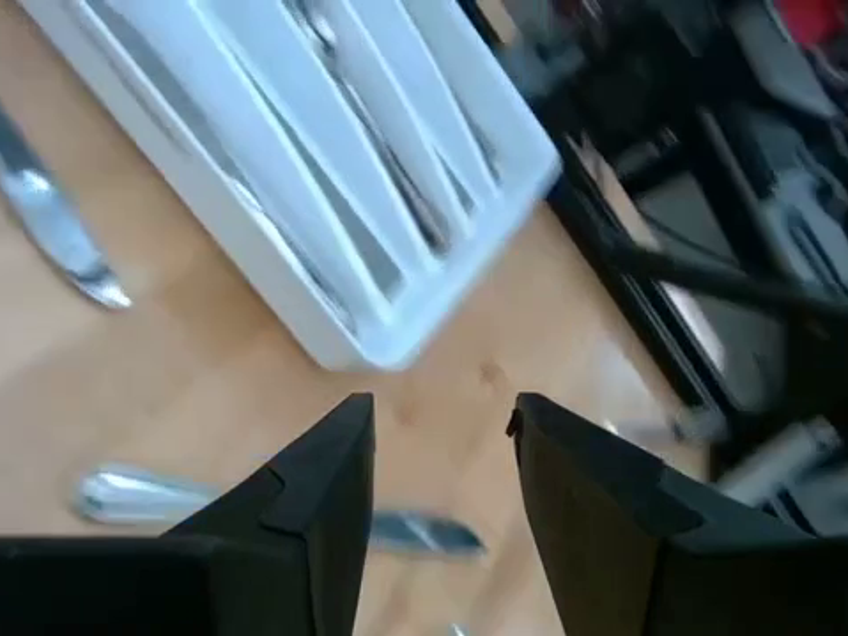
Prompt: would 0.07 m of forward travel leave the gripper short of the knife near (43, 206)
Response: Yep.

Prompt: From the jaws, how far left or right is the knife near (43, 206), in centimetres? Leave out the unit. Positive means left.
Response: 15.7

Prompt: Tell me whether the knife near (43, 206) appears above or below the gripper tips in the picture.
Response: Above.

